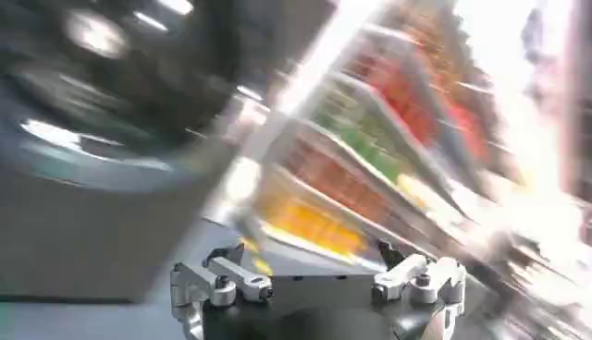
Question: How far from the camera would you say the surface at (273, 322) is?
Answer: 11.9cm or so.

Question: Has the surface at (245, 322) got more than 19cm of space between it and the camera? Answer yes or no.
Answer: no

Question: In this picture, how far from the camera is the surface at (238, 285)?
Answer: The surface at (238, 285) sits about 13.6cm away.

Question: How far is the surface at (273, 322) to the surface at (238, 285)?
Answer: Around 2.6cm, point to point.

